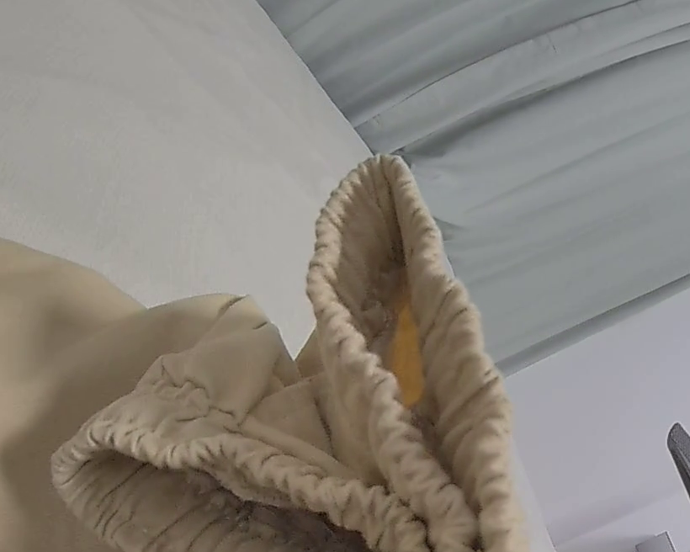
### Give an estimate of the distance between the spot at x=302, y=101 and the spot at x=113, y=183. I need it in centimetres.
The distance is about 61.7 centimetres.

### Judging from the image, how far is the spot at x=634, y=147 from the spot at x=589, y=351 (centimetres)?
It's about 102.5 centimetres.

### Is the spot at x=252, y=126 farther from the camera than the spot at x=113, y=183? True or false?
true

